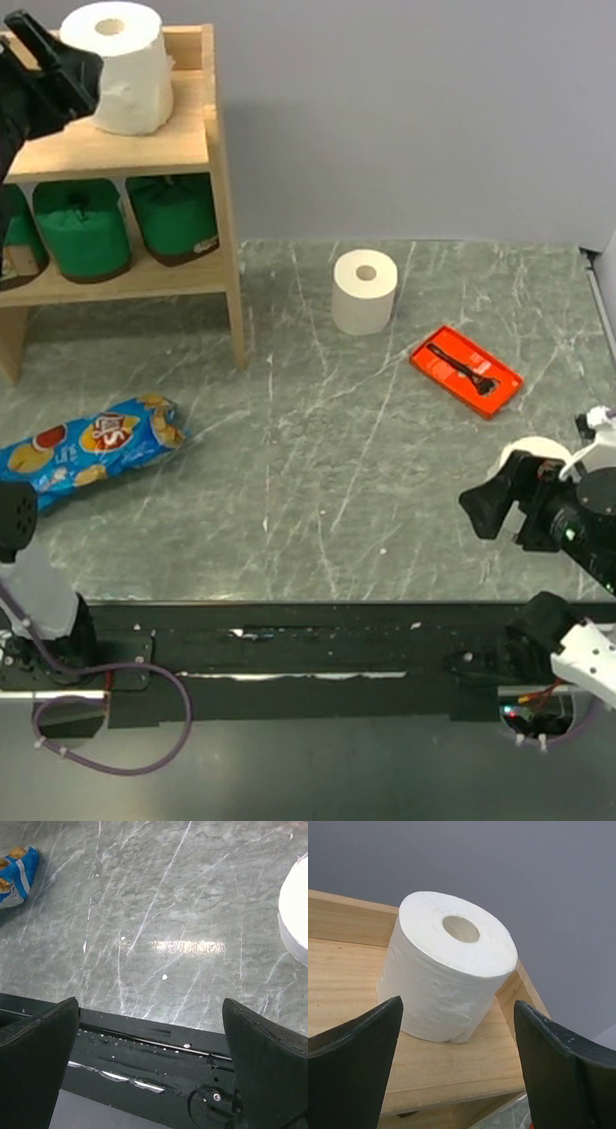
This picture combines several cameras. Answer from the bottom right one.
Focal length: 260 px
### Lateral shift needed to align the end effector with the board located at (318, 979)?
13.9 cm left or so.

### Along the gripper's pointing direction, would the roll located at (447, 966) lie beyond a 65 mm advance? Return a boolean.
false

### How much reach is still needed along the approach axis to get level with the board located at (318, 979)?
Looks like 6.9 cm.

